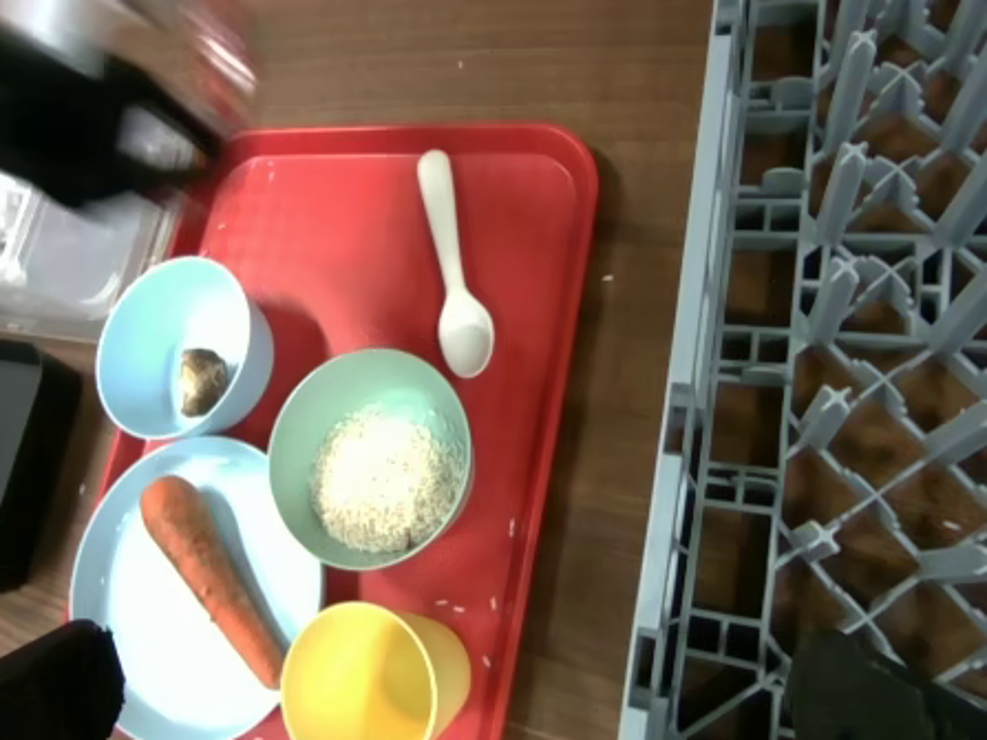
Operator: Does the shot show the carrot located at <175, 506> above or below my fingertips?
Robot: above
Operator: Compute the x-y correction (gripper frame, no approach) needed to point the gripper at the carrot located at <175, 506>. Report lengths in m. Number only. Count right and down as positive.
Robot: [-0.165, 0.166]
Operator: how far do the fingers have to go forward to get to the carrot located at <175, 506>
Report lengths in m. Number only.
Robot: 0.287
